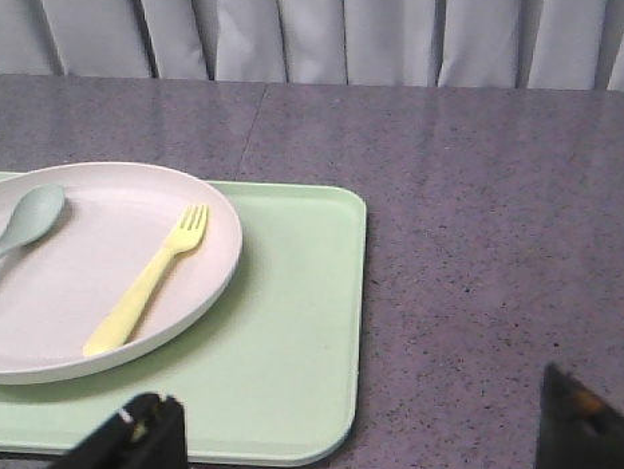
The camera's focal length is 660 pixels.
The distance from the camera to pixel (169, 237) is 19.2 inches.
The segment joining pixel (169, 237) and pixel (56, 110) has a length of 11.3 inches.
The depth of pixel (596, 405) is 3.8 inches.
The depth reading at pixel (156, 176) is 20.7 inches.
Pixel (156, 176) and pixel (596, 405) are 18.3 inches apart.
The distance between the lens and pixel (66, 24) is 28.9 inches.
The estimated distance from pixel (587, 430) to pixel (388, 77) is 26.8 inches.
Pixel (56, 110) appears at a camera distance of 27.3 inches.
